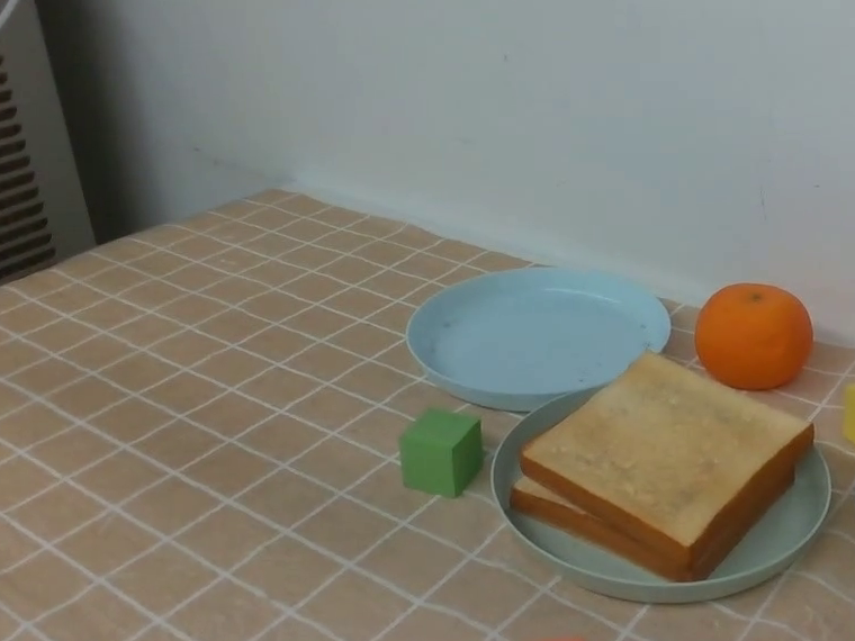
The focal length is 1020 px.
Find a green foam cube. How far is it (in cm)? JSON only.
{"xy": [440, 443], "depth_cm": 57.5}
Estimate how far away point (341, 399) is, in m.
0.687
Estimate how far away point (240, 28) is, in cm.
101.7
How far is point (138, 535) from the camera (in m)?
0.566
